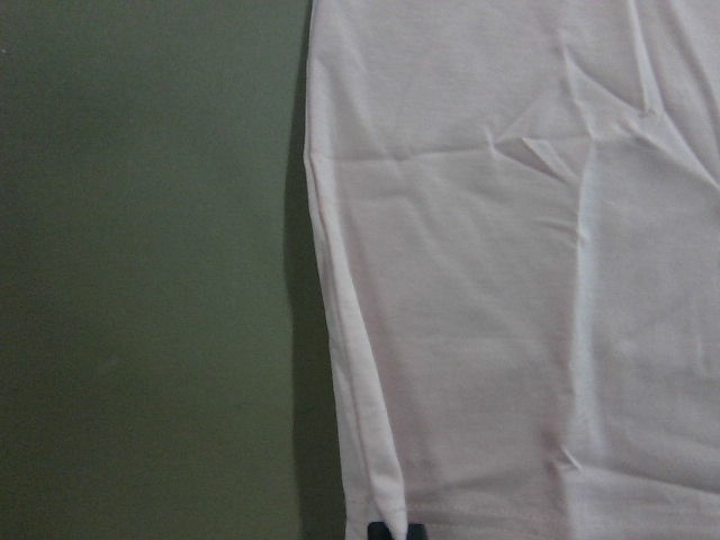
What's the distance between pixel <548, 218> and pixel <682, 498>?
Options: 0.234 metres | 0.114 metres | 0.481 metres
0.114 metres
How much is the distance from pixel <304, 431> to pixel <342, 504>?
Options: 0.044 metres | 0.027 metres | 0.070 metres
0.027 metres
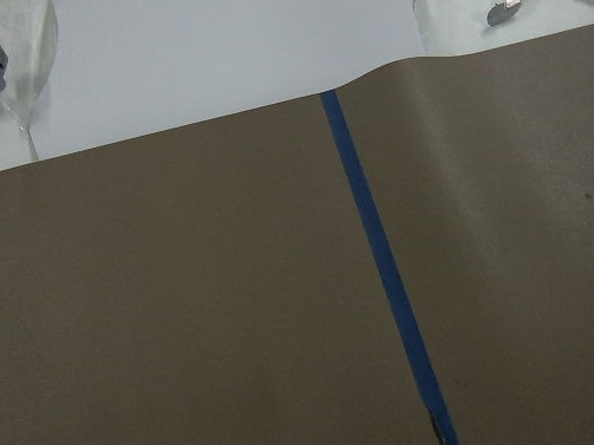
What's the distance between pixel <37, 235> and pixel <506, 57>?
Options: 0.165 metres | 0.568 metres | 0.306 metres
0.306 metres
How much is the distance from pixel <441, 250> to pixel <210, 156>?
Options: 0.312 metres | 0.148 metres
0.148 metres
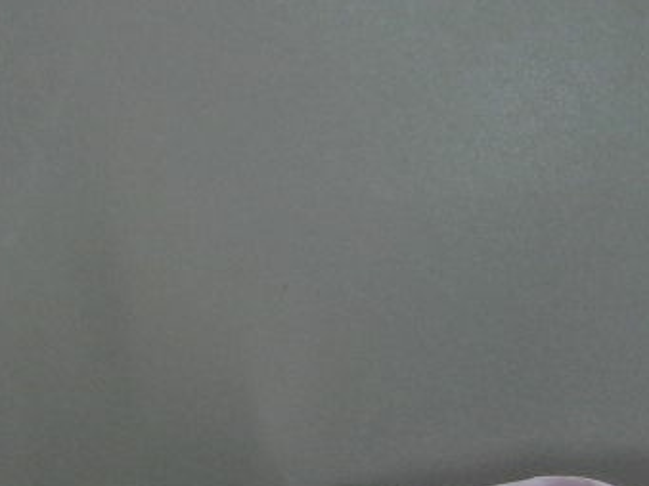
What's the distance between pixel <447, 113> and pixel <247, 305>?
Options: 0.159 metres | 0.078 metres
0.078 metres
How much is the distance from pixel <150, 209> to pixel <219, 251>?
Options: 0.021 metres | 0.039 metres
0.021 metres
